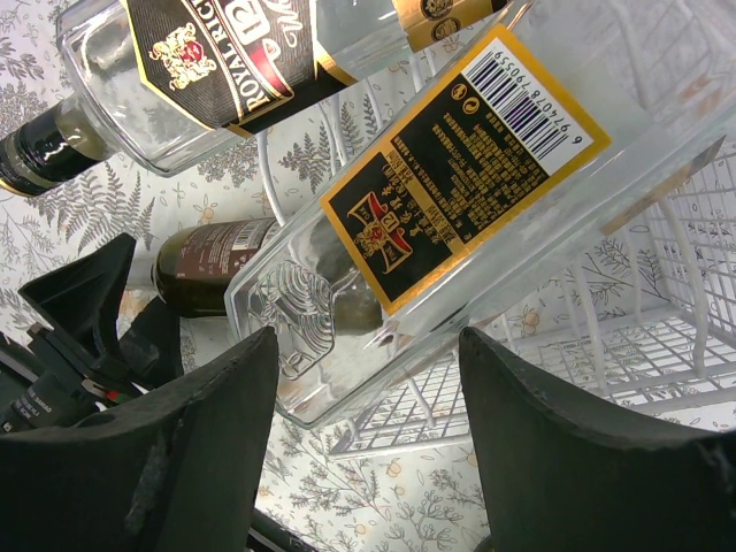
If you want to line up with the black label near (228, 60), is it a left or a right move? Left
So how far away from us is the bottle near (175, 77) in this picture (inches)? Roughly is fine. 6 inches
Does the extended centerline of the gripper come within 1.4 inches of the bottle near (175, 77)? Nope
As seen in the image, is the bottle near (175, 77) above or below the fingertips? Above
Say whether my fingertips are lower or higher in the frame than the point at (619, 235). Lower
